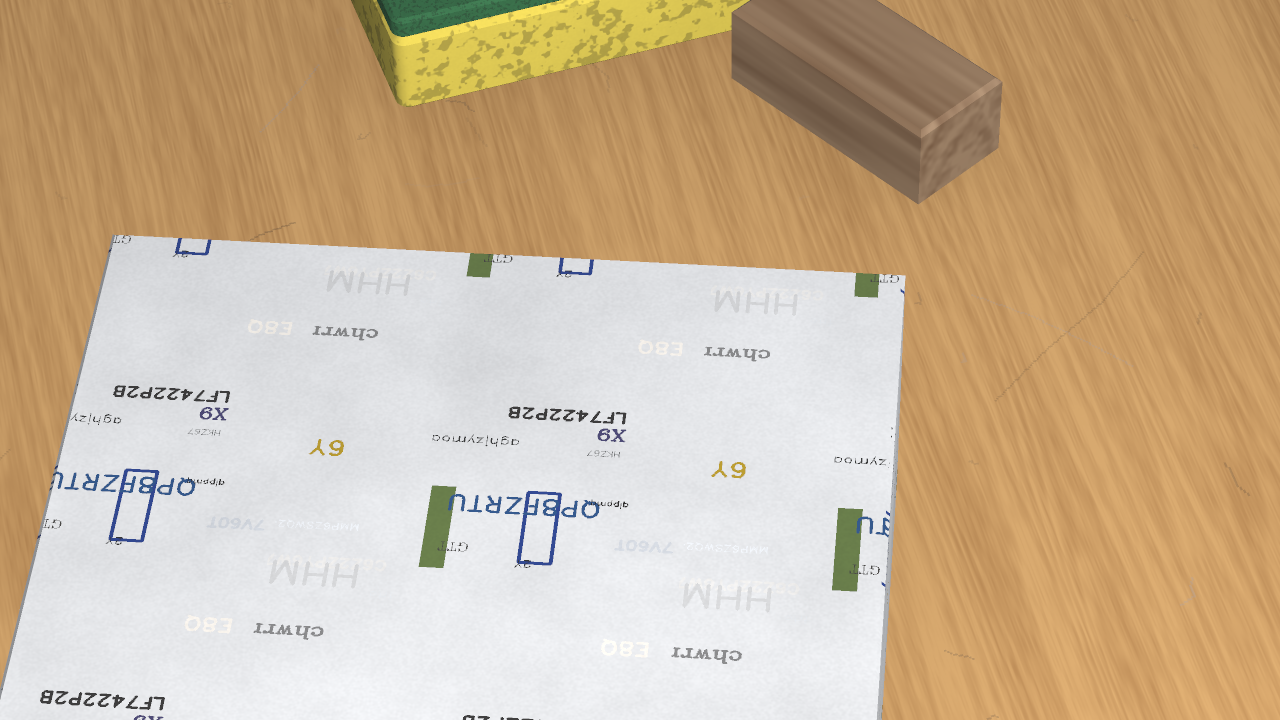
distance from camera to the point at (35, 463): 97.4 cm
the block at (870, 87) depth: 102.2 cm
the point at (477, 493) vs the point at (732, 63) farther: the point at (732, 63)
